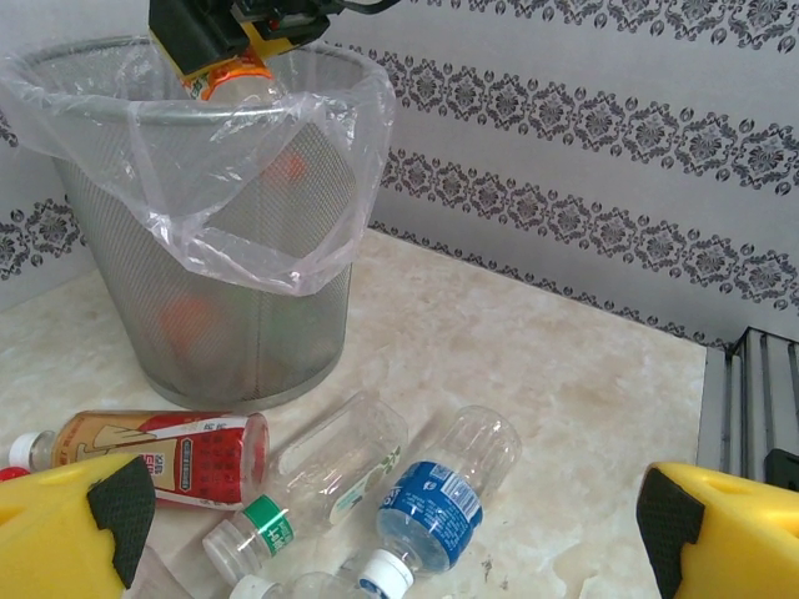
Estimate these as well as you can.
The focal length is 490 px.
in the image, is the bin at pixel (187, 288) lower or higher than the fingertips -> Higher.
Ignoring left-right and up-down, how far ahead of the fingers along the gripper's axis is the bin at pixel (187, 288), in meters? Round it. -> 0.26 m.
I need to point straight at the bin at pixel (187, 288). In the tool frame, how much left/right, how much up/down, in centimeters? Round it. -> Left by 15 cm; down by 8 cm.
